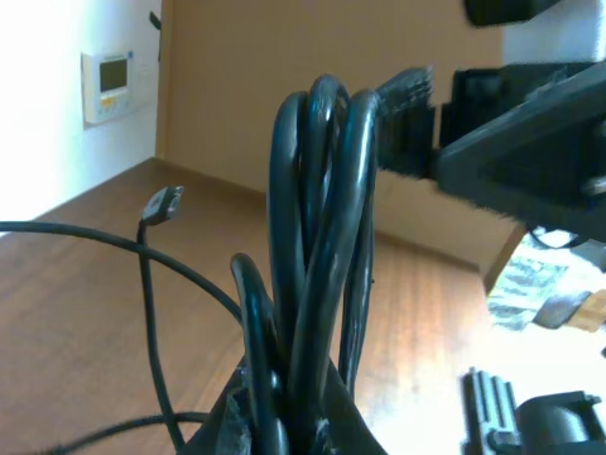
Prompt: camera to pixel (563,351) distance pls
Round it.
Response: roughly 2.16 m

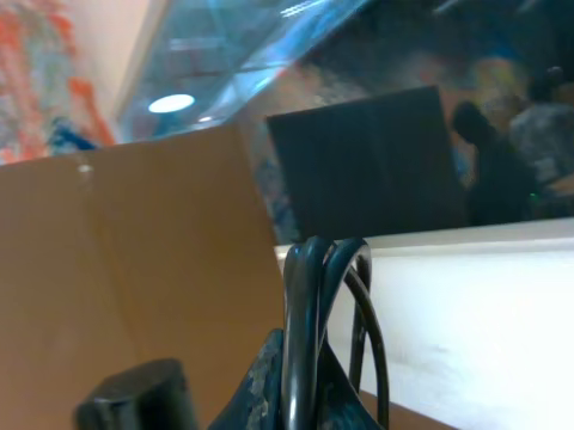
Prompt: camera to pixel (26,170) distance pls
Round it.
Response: roughly 0.83 m

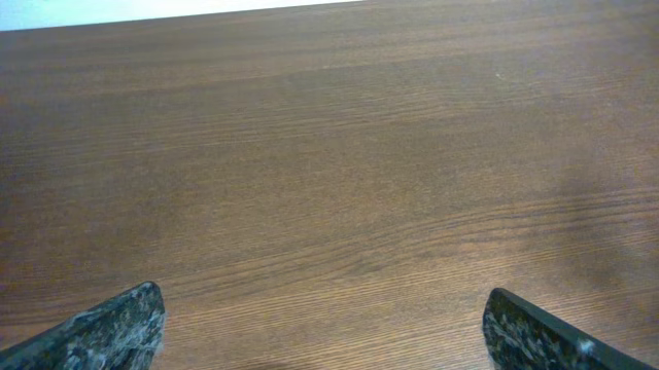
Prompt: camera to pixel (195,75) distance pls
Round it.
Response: roughly 0.44 m

